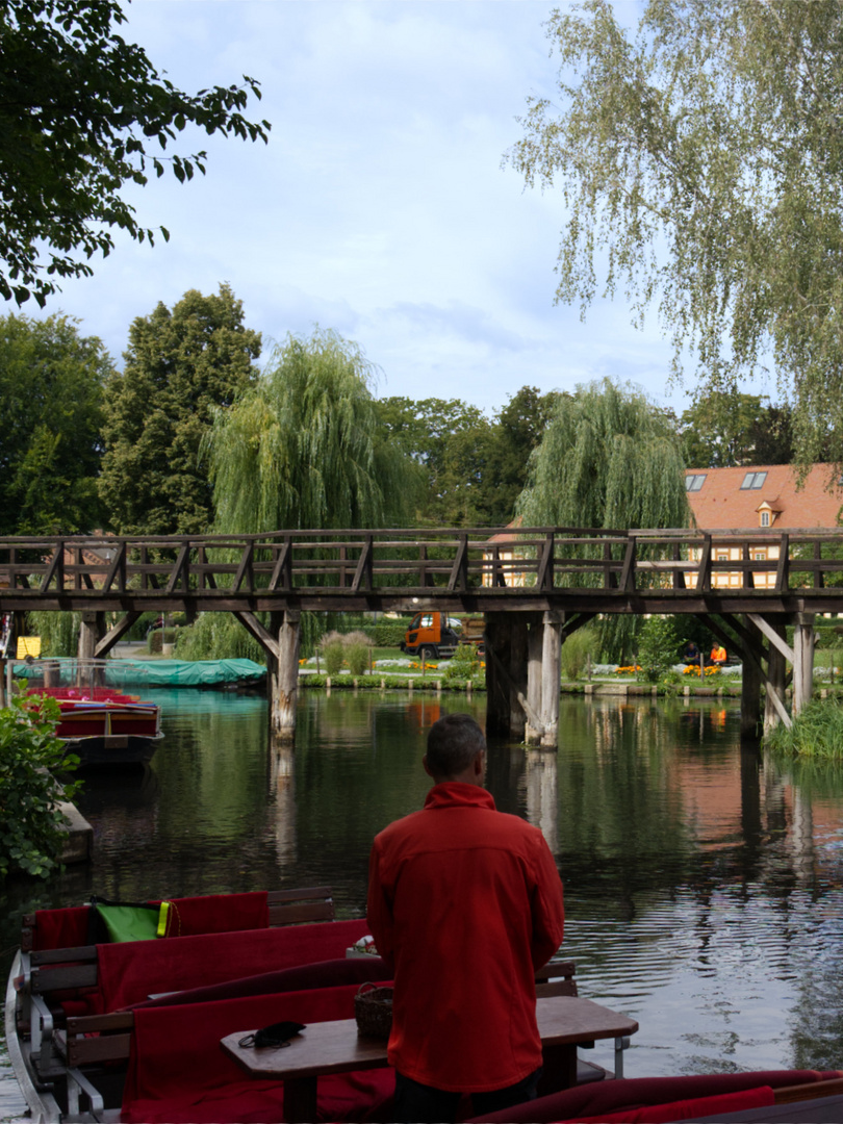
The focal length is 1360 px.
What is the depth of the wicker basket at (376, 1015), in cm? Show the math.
Edge pixels: (373, 983), (373, 1039)
Actual size ≈ 18.5 cm
Apparent size = 1039 - 983 = 56 px
Depth = focal length · actual size / apparent size = 1360 · 18.5 / 56 = 449.3 cm
